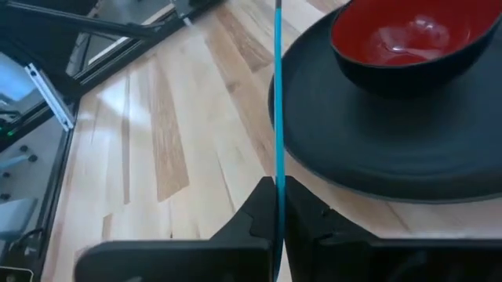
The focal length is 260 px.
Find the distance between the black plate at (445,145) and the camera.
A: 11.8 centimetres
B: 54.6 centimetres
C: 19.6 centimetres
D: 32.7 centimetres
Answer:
C
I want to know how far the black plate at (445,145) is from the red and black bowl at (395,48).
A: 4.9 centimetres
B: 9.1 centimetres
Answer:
B
